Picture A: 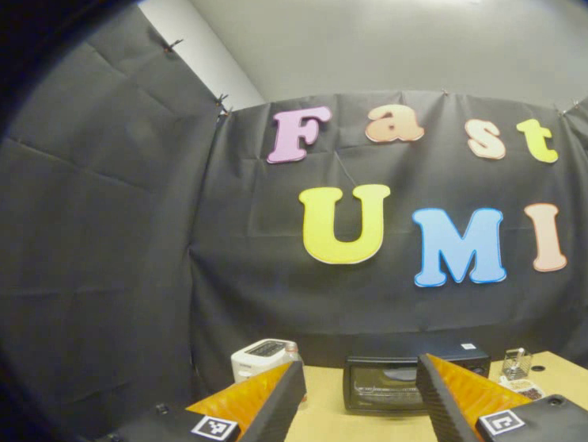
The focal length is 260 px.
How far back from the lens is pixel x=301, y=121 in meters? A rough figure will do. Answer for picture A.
1.23 metres.
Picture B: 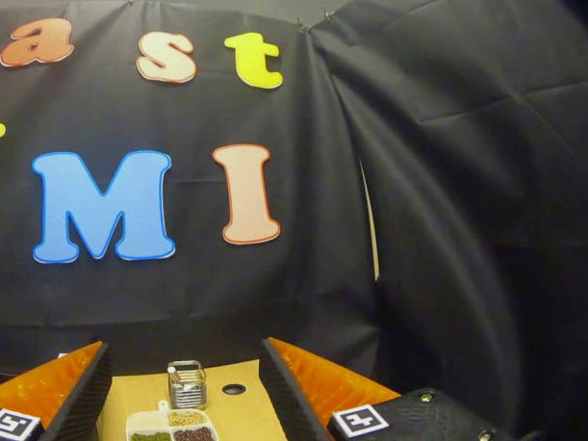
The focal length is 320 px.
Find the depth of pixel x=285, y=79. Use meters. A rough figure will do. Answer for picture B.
0.96 metres.
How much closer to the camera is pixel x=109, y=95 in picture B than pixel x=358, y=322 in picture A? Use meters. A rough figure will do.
0.20 metres.
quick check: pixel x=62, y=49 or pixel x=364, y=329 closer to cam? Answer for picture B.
Pixel x=62, y=49.
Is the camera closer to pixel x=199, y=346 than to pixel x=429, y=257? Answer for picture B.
Yes.
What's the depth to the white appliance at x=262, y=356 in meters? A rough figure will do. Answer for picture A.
0.59 metres.
